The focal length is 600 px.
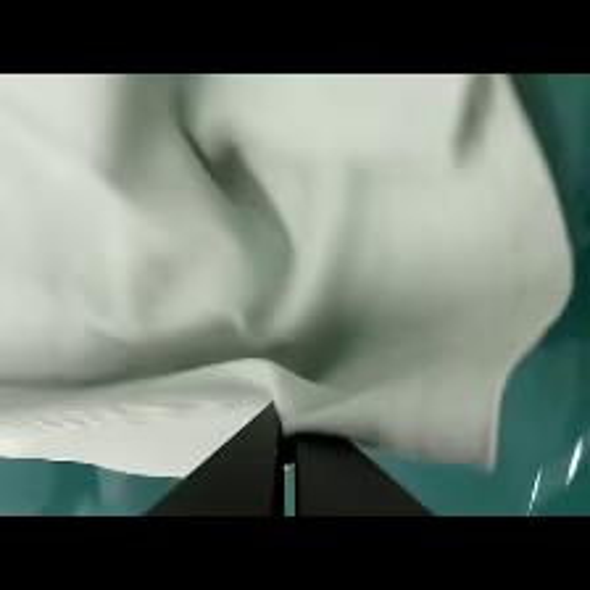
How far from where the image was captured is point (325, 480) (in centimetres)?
11.6

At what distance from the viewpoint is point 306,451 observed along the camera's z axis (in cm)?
13.2

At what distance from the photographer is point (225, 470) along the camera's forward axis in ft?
0.40

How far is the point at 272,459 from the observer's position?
0.424 ft

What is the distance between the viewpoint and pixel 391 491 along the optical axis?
0.363 ft

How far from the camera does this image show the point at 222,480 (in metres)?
0.12

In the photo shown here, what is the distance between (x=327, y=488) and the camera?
0.11m
